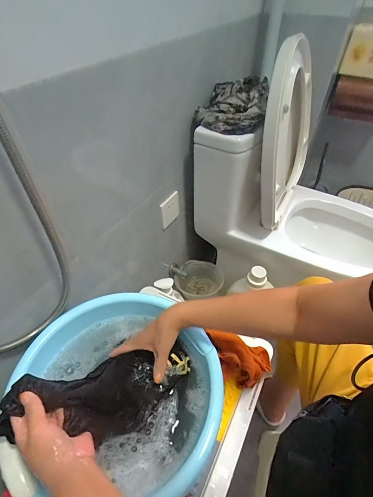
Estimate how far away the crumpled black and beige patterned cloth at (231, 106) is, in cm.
68.3
